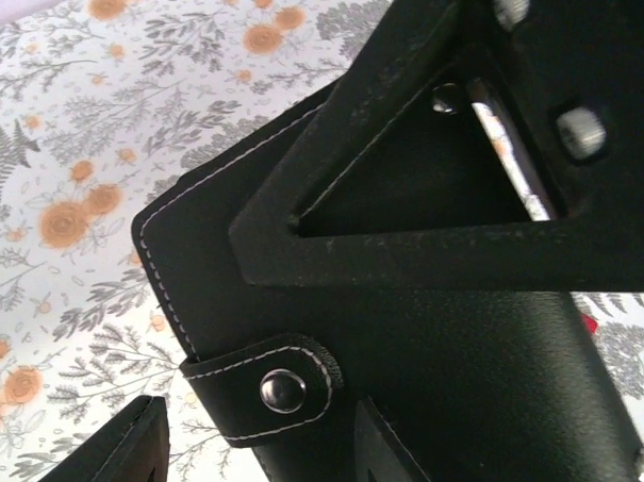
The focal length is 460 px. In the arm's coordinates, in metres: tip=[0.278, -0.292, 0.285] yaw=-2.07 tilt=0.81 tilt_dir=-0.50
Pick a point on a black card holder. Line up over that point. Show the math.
Black card holder: pixel (442, 372)
Where the gripper would land: (265, 421)
Offset right in the picture ≈ 0.034 m
Offset up in the picture ≈ 0.007 m
Picture right, in the arm's axes = (cos(yaw), sin(yaw)) = (cos(-2.07), sin(-2.07)) = (-0.479, -0.878)
Picture up, in the arm's axes = (-sin(yaw), cos(yaw)) = (0.878, -0.479)
Move = offset right × picture right + offset up × picture up = 0.034 × (-0.479, -0.878) + 0.007 × (0.878, -0.479) = (-0.010, -0.033) m
Goal = tip + move = (0.278, -0.292) + (-0.010, -0.033) = (0.268, -0.325) m
Distance to move = √((-0.010)² + (-0.033)²) = 0.034 m
Already lined up (within 0.02 m)? 0.034 ≥ 0.02, so no
